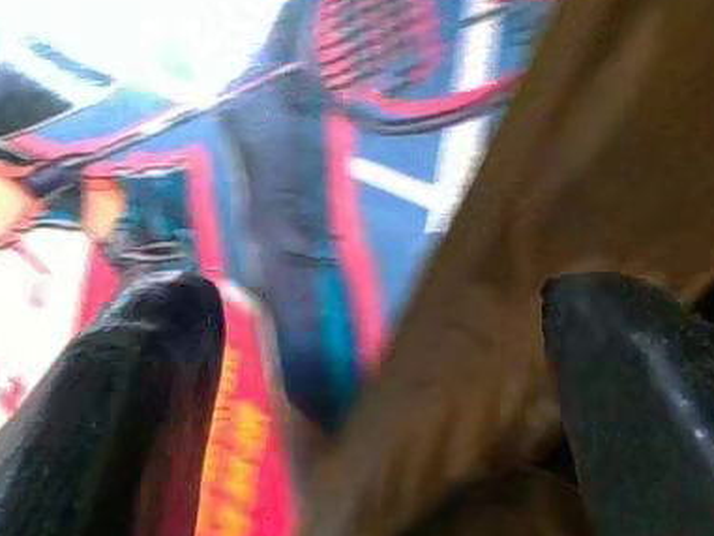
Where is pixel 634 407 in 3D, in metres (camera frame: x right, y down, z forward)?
(0.028, 0.014, 0.073)

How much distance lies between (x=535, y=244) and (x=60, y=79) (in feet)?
0.313

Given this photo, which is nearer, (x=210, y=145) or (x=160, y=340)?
(x=160, y=340)

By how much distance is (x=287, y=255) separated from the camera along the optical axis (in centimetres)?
11.6

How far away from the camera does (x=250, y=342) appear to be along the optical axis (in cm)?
11.8

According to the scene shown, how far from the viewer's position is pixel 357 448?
11.4 centimetres

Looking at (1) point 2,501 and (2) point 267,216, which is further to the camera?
(2) point 267,216

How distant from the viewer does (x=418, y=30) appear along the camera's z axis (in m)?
0.106

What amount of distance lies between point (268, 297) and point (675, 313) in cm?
6.3

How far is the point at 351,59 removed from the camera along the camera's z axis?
11.2 cm

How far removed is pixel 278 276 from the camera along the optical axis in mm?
117

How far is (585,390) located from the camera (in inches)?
3.43

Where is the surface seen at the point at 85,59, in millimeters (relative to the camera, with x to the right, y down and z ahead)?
(-51, -39, 140)

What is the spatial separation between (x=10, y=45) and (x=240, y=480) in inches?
4.02

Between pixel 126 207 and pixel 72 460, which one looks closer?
pixel 72 460

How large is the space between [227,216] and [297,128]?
0.019 meters

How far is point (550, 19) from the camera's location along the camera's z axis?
96mm
